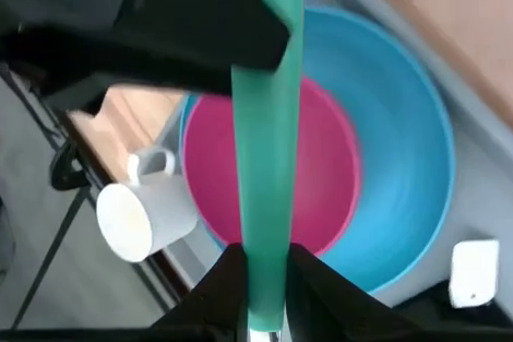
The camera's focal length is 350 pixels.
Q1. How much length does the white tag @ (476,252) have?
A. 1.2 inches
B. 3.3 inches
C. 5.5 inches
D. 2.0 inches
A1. D

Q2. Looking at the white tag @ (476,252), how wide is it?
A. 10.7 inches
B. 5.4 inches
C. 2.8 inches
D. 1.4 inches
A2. D

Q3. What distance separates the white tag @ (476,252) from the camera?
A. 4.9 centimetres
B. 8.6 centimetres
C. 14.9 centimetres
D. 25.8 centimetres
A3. D

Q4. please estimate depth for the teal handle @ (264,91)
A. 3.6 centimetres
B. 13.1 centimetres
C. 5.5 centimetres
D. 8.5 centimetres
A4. D

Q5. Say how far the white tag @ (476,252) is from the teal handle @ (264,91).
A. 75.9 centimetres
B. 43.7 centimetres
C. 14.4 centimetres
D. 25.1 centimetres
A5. D

